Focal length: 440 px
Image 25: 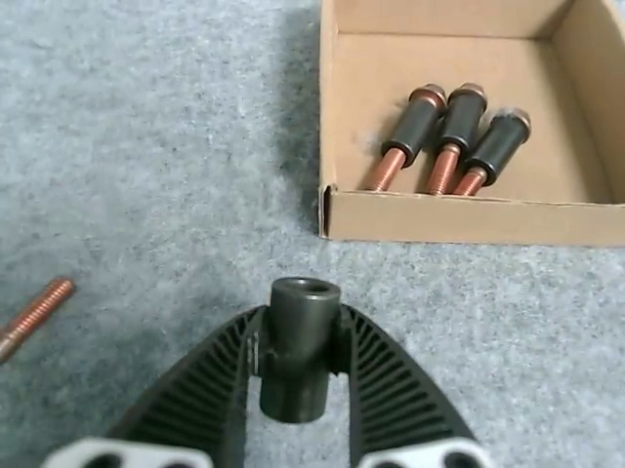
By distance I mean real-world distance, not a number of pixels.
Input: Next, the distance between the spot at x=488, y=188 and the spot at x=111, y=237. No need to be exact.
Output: approx 7 inches
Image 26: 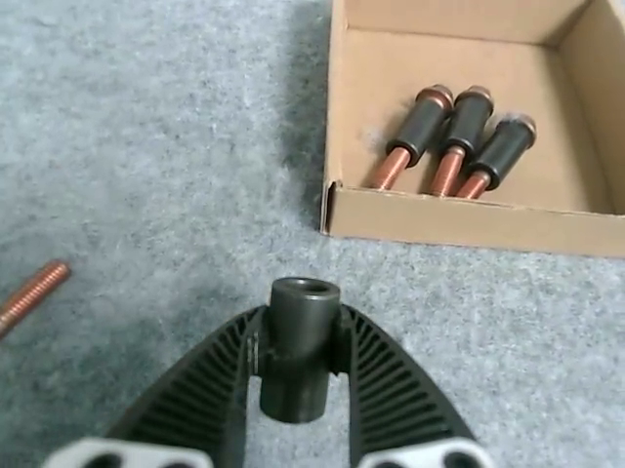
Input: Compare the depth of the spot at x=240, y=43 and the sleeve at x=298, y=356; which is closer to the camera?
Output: It looks like the sleeve at x=298, y=356 is nearer.
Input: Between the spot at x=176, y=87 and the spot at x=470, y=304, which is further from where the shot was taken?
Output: It's the spot at x=176, y=87.
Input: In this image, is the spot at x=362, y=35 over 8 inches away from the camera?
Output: Yep.
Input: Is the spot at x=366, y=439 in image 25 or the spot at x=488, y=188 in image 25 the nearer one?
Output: The spot at x=366, y=439 in image 25 sits closer.
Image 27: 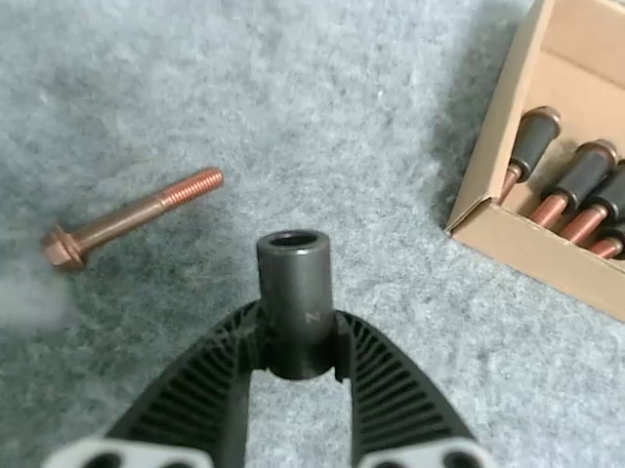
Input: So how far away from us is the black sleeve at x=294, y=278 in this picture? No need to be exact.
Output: 4 inches.
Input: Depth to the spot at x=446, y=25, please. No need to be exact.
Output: Roughly 10 inches from the viewpoint.
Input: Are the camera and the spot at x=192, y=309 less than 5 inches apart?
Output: Nope.
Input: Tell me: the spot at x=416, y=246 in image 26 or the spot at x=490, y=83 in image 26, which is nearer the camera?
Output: The spot at x=416, y=246 in image 26, it seems.
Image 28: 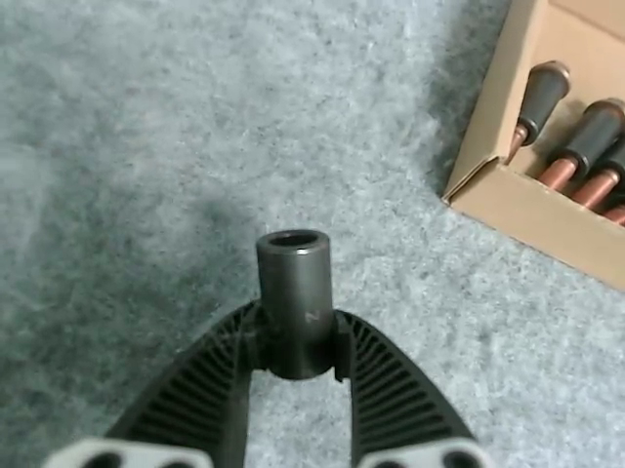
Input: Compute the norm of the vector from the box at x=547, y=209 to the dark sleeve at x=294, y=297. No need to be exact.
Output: 4 inches or so.
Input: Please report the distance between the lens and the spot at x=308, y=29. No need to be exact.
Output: About 8 inches from the camera.
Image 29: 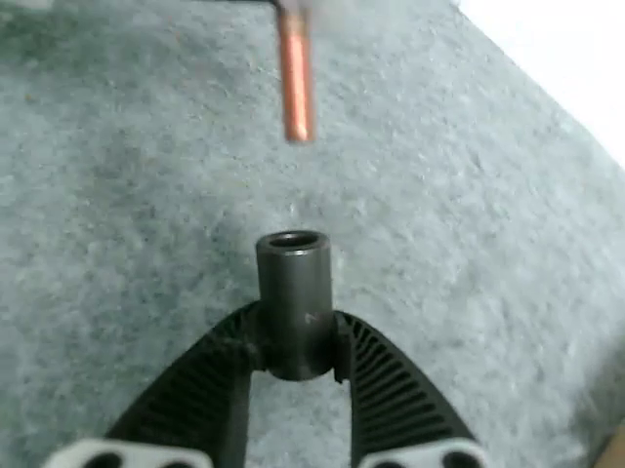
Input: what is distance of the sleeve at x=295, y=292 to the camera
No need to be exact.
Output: Somewhere near 4 inches.
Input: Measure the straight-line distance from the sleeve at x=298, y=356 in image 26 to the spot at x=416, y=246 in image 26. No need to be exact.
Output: They're about 4 inches apart.
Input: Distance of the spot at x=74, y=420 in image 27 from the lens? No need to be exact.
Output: The camera is 6 inches from the spot at x=74, y=420 in image 27.
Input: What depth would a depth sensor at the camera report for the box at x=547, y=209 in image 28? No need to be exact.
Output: 6 inches or so.
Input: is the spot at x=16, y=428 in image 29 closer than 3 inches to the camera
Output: Nope.
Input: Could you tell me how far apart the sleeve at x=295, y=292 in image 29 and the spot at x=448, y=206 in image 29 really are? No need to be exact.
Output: Looks like 8 inches.
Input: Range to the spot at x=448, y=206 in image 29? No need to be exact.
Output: Estimated at 11 inches.
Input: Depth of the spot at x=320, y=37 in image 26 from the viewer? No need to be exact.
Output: It's 11 inches away.
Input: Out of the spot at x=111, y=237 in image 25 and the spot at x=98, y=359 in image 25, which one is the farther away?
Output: the spot at x=111, y=237 in image 25
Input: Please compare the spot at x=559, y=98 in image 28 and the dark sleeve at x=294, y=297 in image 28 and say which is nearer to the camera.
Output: Going with the dark sleeve at x=294, y=297 in image 28.
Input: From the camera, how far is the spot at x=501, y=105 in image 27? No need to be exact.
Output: Looks like 9 inches.
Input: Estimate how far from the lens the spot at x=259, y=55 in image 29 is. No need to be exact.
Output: Looks like 11 inches.
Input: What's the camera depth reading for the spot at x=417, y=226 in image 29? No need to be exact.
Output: Approximately 10 inches.
